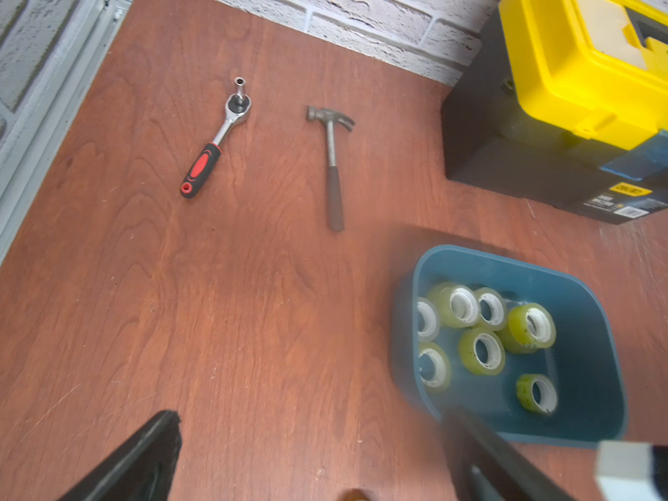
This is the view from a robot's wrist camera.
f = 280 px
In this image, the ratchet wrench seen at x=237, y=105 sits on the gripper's left.
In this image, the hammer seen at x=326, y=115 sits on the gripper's right.
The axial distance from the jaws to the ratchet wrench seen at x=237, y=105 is 33 centimetres.
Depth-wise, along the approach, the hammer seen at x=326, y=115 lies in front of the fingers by 36 centimetres.
